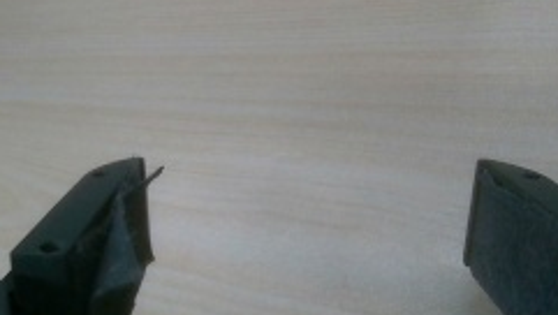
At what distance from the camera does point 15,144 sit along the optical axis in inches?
8.39

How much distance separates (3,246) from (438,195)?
157 mm

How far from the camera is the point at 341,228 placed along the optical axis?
0.14m

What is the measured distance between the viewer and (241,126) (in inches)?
6.91

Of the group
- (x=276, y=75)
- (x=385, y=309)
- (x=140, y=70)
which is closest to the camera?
(x=385, y=309)

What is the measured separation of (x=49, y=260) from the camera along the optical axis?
6.5 centimetres

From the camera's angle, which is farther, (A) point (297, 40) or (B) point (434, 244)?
(A) point (297, 40)

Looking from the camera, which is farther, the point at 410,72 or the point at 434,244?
the point at 410,72

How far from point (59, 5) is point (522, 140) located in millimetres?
226

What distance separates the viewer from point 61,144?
20.3cm

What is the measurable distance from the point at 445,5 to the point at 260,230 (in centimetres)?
9.7

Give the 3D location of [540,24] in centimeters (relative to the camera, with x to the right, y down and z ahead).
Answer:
(7.9, -4.0, 15.5)

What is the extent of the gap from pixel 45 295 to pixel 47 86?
0.18 meters

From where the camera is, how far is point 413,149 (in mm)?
149

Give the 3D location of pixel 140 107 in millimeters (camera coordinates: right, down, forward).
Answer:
(-55, -20, 198)

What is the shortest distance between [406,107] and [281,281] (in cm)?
6.5

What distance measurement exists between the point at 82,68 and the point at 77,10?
0.142ft

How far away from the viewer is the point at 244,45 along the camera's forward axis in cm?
19.5

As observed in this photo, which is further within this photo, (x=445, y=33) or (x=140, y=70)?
(x=140, y=70)

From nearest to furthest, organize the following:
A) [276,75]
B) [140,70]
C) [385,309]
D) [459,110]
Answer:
[385,309] < [459,110] < [276,75] < [140,70]

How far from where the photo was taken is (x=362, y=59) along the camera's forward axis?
0.564 feet

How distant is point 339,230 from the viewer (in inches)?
5.71

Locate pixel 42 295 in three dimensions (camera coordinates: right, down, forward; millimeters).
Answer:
(-32, 18, 66)
